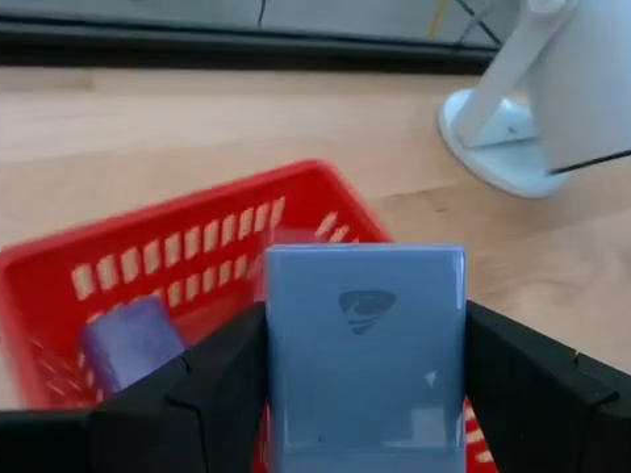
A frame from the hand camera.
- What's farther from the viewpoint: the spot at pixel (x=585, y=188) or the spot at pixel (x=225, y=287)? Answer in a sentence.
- The spot at pixel (x=585, y=188) is deeper.
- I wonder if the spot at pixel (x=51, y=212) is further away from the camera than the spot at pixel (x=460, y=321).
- Yes
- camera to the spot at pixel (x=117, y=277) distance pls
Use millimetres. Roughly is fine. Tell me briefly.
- Looks like 135 millimetres.
